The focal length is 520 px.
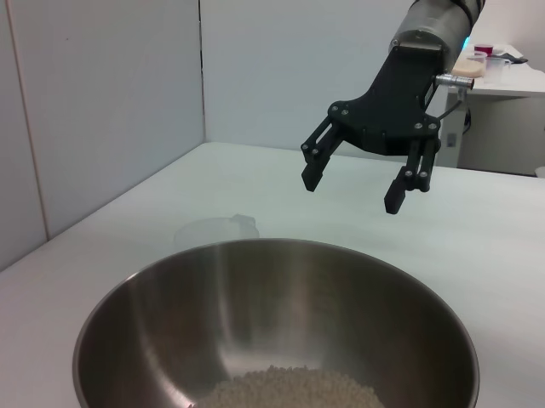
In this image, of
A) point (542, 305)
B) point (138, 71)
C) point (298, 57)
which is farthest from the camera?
point (298, 57)

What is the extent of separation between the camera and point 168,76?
0.750 meters

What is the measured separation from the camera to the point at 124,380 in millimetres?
318

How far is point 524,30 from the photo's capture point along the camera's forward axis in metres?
1.970

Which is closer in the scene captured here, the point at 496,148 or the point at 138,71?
the point at 138,71

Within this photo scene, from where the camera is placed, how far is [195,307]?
377 millimetres

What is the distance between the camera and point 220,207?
658 mm

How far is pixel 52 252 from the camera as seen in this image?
0.549 m

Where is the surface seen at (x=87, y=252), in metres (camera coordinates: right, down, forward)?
(-0.189, 0.049, 0.550)

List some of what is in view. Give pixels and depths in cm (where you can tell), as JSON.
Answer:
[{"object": "rice", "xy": [289, 387], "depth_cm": 37.2}, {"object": "bowl", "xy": [281, 290], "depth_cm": 39.8}, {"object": "clear grain cup", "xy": [214, 232]}]

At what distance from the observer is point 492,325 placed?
44.4cm

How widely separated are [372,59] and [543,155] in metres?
1.360

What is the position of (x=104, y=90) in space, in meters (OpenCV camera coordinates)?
(-0.192, -0.137, 0.618)

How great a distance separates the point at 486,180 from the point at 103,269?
0.538 metres

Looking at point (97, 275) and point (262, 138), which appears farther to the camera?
point (262, 138)

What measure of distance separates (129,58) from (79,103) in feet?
0.356

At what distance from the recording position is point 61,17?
1.750ft

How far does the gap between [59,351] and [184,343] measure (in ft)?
0.369
